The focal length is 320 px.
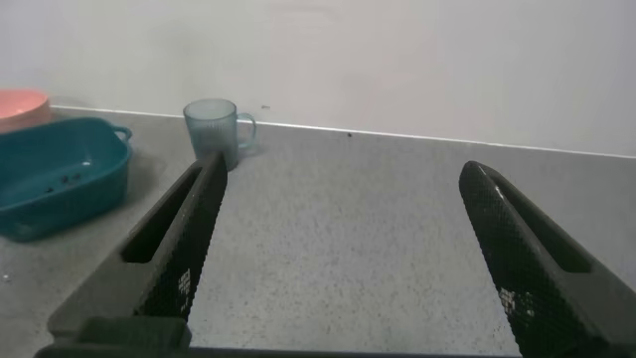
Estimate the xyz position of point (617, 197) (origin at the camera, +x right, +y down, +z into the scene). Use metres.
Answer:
(0.547, 0.027, 0.578)

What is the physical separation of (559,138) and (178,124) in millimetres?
837

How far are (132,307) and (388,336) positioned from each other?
0.338m

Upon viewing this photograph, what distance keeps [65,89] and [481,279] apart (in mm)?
910

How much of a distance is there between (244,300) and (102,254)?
0.205 metres

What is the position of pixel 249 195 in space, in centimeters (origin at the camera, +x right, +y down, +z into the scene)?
(-10.8, 2.1, 52.9)

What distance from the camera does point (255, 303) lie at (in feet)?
1.223

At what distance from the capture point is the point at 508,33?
59.3 centimetres

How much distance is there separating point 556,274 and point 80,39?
0.863m

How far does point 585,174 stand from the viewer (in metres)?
0.637

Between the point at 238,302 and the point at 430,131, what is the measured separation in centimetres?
54.3

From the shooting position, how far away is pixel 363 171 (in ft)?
1.977

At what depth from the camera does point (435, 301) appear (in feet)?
1.270

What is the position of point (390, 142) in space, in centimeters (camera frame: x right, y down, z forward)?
(16.1, -8.6, 69.8)

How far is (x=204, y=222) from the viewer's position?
0.327ft

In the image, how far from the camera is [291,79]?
2.210ft

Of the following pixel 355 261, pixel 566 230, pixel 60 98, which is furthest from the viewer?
pixel 60 98

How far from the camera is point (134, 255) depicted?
7.9 centimetres

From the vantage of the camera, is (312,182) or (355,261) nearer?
(355,261)

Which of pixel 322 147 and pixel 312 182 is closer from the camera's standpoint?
pixel 312 182

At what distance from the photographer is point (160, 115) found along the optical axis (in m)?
0.743

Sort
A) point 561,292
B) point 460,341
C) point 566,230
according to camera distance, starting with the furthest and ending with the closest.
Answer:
point 566,230
point 460,341
point 561,292
